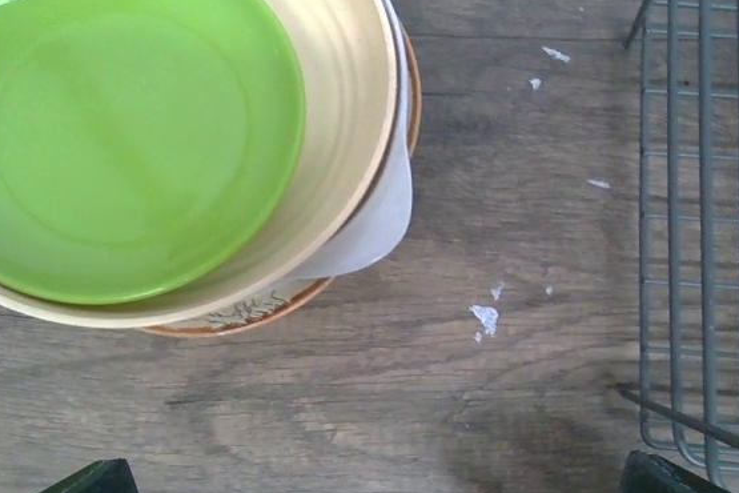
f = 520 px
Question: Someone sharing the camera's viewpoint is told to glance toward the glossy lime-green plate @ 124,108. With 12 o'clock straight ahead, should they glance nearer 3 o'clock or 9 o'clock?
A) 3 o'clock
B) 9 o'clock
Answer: B

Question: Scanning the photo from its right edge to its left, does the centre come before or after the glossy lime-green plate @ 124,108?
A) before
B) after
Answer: A

